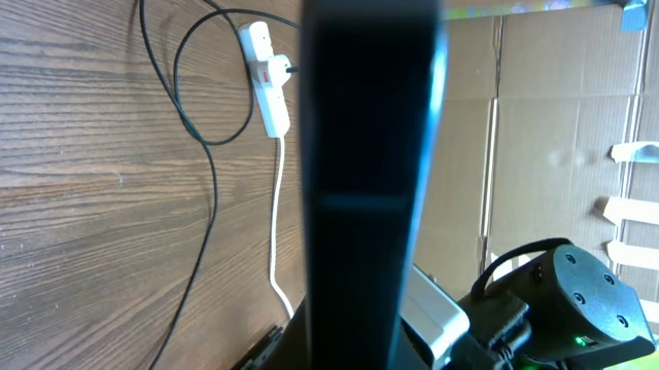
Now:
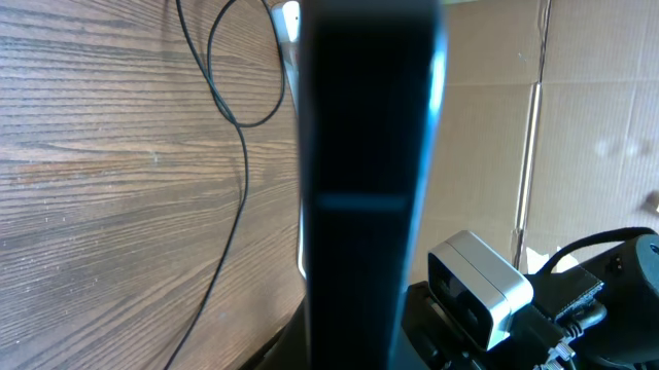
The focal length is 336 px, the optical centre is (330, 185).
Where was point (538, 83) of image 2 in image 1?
[495, 98]
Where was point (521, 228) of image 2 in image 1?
[485, 235]
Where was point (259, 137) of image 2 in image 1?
[228, 154]
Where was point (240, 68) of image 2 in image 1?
[207, 87]
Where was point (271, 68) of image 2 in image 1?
[239, 86]
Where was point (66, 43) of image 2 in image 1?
[25, 67]
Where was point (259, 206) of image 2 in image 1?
[229, 222]
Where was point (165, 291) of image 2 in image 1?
[131, 313]
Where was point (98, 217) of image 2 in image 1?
[59, 241]
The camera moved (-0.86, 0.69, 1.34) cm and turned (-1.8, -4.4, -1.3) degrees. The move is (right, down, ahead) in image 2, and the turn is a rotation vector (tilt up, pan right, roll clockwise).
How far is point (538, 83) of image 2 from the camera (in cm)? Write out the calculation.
Same point in image 1: (495, 98)
Lens distortion: small
Without the rotation = (495, 98) rotated by (1.8, 4.4, 1.3) degrees = (532, 87)
Disparity in x = 532 - 538 = -6 px, too small to triangulate
Estimated depth ≈ 83.6 cm
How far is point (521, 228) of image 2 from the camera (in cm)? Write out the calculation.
Same point in image 1: (485, 235)
Lens distortion: small
Without the rotation = (485, 235) rotated by (1.8, 4.4, 1.3) degrees = (516, 230)
Disparity in x = 516 - 521 = -5 px, too small to triangulate
Estimated depth ≈ 88.4 cm
